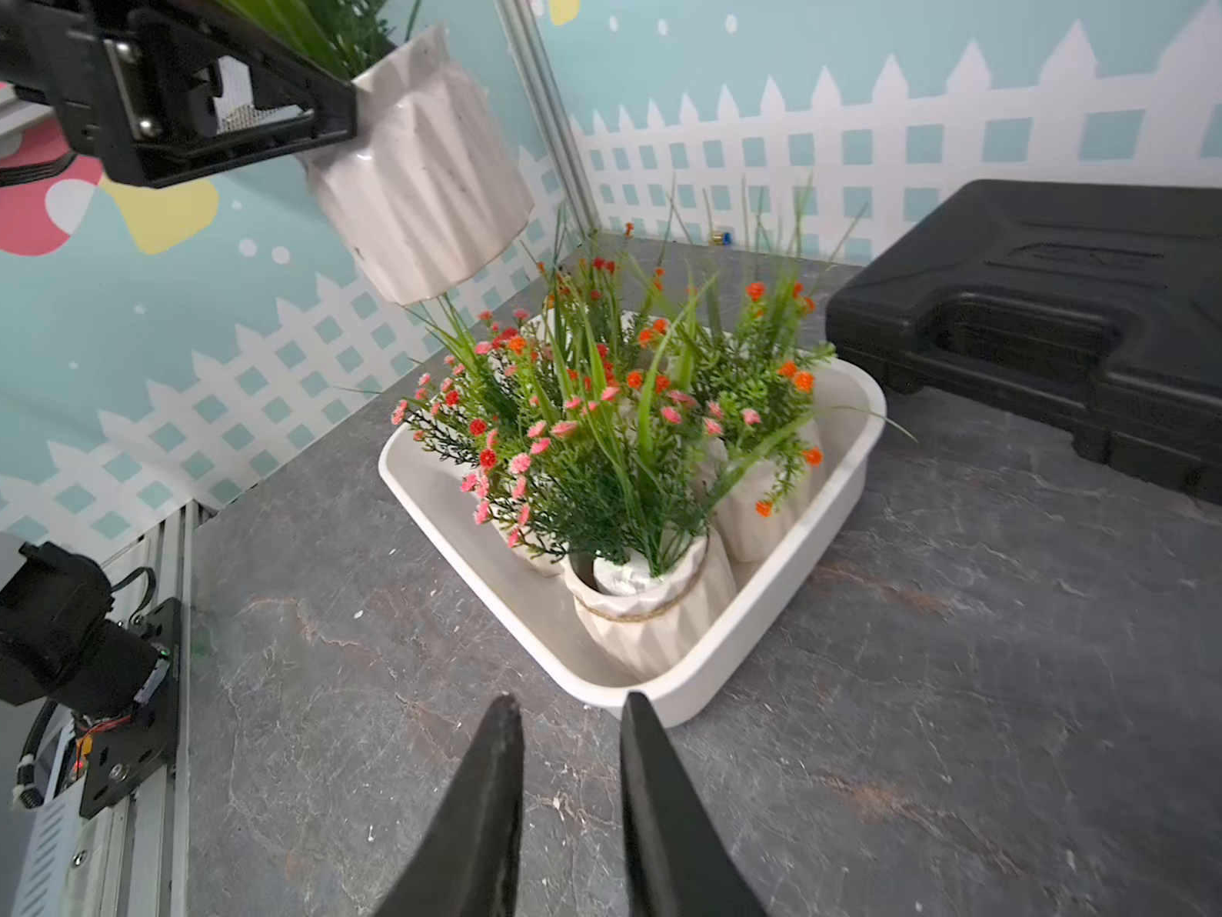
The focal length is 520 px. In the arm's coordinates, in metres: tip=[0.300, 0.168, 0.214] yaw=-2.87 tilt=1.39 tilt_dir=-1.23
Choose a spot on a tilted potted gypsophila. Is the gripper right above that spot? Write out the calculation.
Tilted potted gypsophila: pixel (421, 193)
Spot straight below the gripper: below the picture
Gap right in the picture: about -0.044 m
Gap up in the picture: about 0.177 m
Picture right, in the arm's axes = (cos(yaw), sin(yaw)) = (cos(-2.87), sin(-2.87)) = (-0.963, -0.268)
Picture up, in the arm's axes = (-sin(yaw), cos(yaw)) = (0.268, -0.963)
Move = gap right * picture right + gap up * picture up = -0.044 * (-0.963, -0.268) + 0.177 * (0.268, -0.963) = (0.090, -0.159) m
Goal = tip + move = (0.300, 0.168) + (0.090, -0.159) = (0.390, 0.009) m
Distance to move = sqrt(0.090^2 + (-0.159)^2) = 0.183 m
Lined up (within 0.02 m)? 0.183 >= 0.02, so no
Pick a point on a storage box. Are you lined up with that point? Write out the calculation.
Storage box: pixel (727, 648)
Spot straight below the gripper: below the picture
Gap right in the picture: about 0.025 m
Gap up in the picture: about 0.097 m
Picture right, in the arm's axes = (cos(yaw), sin(yaw)) = (cos(-2.87), sin(-2.87)) = (-0.963, -0.268)
Picture up, in the arm's axes = (-sin(yaw), cos(yaw)) = (0.268, -0.963)
Move = gap right * picture right + gap up * picture up = 0.025 * (-0.963, -0.268) + 0.097 * (0.268, -0.963) = (0.002, -0.100) m
Goal = tip + move = (0.300, 0.168) + (0.002, -0.100) = (0.302, 0.068) m
Distance to move = sqrt(0.002^2 + (-0.100)^2) = 0.100 m
Lined up (within 0.02 m)? 0.100 >= 0.02, so no
